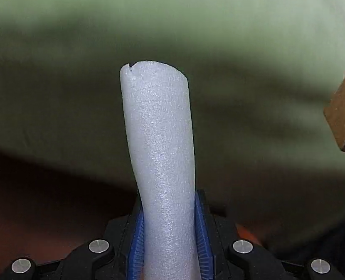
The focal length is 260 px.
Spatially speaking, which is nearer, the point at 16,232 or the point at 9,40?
the point at 9,40

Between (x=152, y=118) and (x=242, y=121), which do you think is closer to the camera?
(x=152, y=118)

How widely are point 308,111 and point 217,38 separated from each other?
99mm

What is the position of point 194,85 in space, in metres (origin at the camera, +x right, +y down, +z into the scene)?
(0.016, -0.039, 0.179)

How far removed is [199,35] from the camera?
161mm

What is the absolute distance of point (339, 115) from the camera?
122 millimetres

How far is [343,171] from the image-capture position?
215 mm

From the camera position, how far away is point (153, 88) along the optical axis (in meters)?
0.116

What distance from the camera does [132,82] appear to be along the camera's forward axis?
117 mm

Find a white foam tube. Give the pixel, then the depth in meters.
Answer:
(164, 183), 0.105 meters

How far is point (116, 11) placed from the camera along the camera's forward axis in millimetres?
154

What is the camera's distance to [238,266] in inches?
2.91

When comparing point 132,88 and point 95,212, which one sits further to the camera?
point 95,212

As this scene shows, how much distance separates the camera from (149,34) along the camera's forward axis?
0.158 meters

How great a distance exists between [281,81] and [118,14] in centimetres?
12.7

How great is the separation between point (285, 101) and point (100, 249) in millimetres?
171

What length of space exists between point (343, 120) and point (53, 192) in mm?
570

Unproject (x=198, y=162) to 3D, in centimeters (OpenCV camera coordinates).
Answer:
(2.5, 2.2, 25.0)
